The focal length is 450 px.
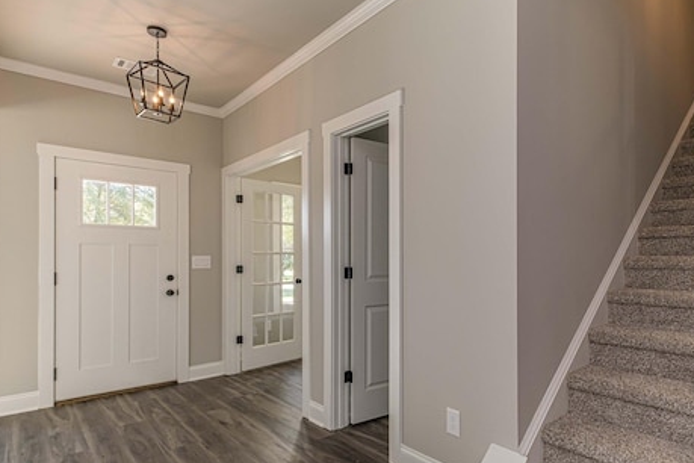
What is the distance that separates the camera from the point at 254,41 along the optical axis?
337 cm

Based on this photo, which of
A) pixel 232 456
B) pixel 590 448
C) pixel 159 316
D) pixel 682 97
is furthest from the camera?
pixel 159 316

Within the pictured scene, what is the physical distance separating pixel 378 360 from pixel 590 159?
6.40 feet

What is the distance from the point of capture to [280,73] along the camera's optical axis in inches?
150

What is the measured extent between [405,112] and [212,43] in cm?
167

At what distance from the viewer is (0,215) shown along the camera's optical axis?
147 inches

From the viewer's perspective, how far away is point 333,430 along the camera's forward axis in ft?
9.86

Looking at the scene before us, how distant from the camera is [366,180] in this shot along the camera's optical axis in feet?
10.6

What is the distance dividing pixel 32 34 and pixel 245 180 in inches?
76.8

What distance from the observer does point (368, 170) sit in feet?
10.6

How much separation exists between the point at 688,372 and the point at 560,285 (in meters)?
0.71

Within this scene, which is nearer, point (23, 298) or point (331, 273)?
point (331, 273)

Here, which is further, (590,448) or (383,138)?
(383,138)

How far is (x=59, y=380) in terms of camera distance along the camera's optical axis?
3.87m

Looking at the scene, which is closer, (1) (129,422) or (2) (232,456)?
(2) (232,456)

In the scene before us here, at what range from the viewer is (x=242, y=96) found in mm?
4393

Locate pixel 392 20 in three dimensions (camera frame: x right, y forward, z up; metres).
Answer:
(0.28, 2.66, 1.21)

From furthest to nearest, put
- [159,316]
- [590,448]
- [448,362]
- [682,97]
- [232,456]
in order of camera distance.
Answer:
[159,316]
[682,97]
[232,456]
[448,362]
[590,448]

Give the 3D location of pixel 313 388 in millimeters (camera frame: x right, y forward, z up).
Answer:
(-227, 3242, -1133)

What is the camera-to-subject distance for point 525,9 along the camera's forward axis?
198cm

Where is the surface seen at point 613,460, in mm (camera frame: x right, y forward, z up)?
(1086, 1673, -935)

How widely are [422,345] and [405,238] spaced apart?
1.94 feet

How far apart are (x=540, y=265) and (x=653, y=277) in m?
1.01
